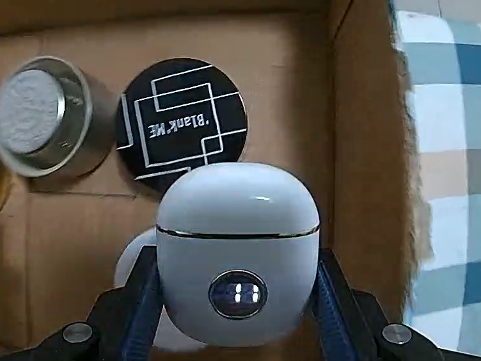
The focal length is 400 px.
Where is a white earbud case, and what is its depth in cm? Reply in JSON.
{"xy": [237, 253], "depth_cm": 9.6}
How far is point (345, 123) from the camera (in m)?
0.20
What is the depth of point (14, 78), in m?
0.19
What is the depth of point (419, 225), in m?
0.12
